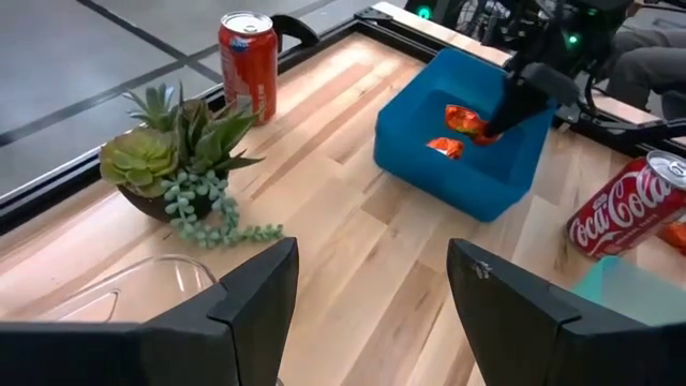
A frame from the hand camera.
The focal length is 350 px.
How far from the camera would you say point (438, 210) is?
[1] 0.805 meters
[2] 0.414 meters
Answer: [2] 0.414 meters
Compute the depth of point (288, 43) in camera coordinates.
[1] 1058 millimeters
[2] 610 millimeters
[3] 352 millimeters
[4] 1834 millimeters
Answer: [2] 610 millimeters
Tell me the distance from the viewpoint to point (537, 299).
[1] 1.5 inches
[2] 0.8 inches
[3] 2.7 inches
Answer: [3] 2.7 inches
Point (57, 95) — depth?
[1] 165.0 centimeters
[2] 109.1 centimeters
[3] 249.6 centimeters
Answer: [1] 165.0 centimeters
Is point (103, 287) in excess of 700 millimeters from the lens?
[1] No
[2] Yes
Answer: [1] No
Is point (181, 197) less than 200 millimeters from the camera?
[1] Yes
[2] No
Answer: [2] No
